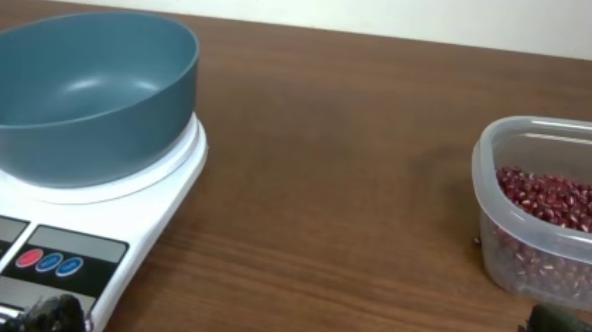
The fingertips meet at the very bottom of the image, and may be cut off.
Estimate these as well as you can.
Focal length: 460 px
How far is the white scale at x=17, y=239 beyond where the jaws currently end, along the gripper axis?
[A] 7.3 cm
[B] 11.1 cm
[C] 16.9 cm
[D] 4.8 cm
C
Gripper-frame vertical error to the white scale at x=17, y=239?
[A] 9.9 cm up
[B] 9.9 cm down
B
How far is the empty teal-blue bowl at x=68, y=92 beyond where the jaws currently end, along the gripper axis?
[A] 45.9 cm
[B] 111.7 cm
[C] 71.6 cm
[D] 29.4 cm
D
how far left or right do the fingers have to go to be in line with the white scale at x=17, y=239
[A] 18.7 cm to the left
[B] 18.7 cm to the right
A
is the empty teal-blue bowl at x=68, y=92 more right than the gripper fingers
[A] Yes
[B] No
B
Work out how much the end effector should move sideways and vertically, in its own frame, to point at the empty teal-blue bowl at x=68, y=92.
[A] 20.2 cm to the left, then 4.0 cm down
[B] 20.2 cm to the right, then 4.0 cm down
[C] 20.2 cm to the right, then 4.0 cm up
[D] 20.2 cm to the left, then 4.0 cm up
A
